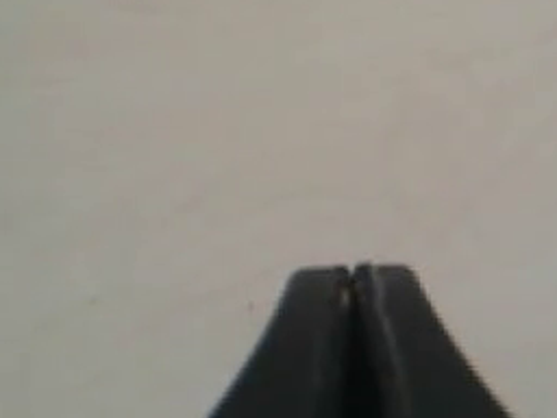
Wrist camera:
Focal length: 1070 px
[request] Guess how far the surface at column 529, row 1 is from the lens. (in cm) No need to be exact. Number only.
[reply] 34
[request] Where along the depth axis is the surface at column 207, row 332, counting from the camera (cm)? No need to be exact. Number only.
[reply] 30
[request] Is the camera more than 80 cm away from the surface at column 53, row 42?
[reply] no
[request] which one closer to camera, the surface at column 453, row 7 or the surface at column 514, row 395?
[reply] surface at column 514, row 395
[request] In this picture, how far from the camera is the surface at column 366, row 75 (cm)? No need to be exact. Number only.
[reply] 33
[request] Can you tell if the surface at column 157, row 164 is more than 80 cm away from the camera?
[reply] no
